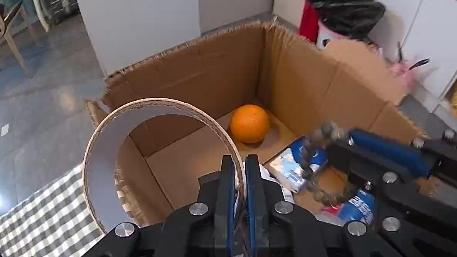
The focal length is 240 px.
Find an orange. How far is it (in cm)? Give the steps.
Pixel: (249, 124)
Endpoints: (242, 144), (256, 104)
Apparent span = sqrt((256 - 242)^2 + (144 - 104)^2) = 42 px
Physical span ≈ 5.9 cm
Depth = focal length * physical span / apparent span = 240 * 5.9 / 42 = 33.7 cm
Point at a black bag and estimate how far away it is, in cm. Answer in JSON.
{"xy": [347, 12], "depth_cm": 93.5}
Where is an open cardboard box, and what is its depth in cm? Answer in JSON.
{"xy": [208, 66], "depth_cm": 29.6}
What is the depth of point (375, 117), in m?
0.232
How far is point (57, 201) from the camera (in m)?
0.213
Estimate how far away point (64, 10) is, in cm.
158.2
